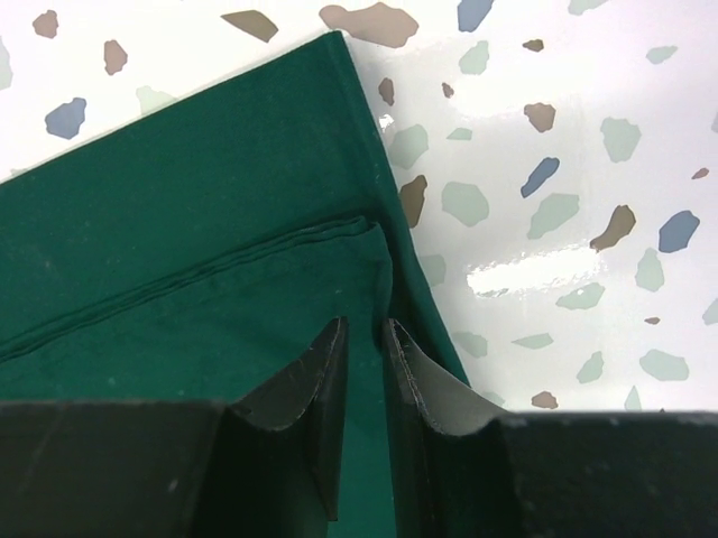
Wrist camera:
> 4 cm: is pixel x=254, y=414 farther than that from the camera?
Yep
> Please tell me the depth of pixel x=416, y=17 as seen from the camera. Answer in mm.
Roughly 139 mm from the viewpoint.
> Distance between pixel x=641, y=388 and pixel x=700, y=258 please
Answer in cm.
About 5.7 cm.
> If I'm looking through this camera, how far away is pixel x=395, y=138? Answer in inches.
Estimated at 6.0 in.
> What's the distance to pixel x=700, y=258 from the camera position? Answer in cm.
It's roughly 15.8 cm from the lens.
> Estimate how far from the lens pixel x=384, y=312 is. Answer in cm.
That's 17.0 cm.
